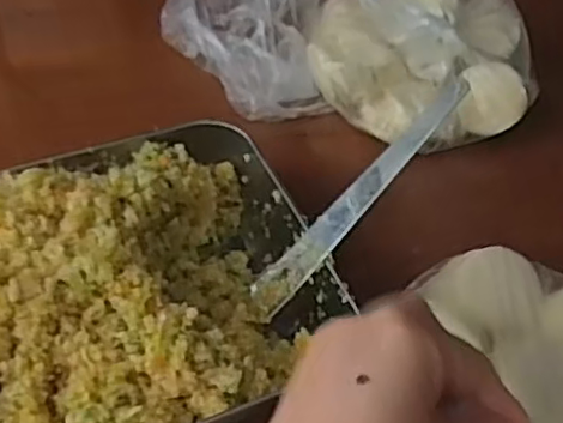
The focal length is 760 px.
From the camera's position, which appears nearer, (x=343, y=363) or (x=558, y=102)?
(x=343, y=363)

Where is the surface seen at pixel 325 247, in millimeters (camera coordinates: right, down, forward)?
(24, 20, 405)

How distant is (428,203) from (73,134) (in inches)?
11.37

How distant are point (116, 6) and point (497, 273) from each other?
703mm

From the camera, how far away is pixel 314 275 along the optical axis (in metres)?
0.407

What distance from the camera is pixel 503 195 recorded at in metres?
0.518

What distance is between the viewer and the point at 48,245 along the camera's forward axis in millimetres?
373

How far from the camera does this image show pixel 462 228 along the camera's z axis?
50.1cm

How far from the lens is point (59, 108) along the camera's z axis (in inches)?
24.36

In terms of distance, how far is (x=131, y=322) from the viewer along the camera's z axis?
0.359 meters

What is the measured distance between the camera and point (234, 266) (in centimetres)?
44.3

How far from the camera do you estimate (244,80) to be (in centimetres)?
54.2

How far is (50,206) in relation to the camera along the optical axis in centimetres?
39.5

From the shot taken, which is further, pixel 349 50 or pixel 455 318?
pixel 349 50

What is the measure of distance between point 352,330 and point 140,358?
131mm

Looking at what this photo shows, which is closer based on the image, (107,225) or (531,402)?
(531,402)

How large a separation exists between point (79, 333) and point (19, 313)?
2.8cm

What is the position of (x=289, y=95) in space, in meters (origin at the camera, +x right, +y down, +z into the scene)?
(0.006, -0.084, 0.562)

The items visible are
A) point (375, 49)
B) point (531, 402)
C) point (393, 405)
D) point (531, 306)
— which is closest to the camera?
point (393, 405)

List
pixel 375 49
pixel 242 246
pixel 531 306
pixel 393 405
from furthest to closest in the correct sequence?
pixel 375 49
pixel 242 246
pixel 531 306
pixel 393 405

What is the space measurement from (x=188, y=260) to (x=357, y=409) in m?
0.222

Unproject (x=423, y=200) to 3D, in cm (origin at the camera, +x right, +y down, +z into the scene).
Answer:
(9.5, -0.7, 50.7)

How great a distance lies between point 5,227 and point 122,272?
0.065 meters
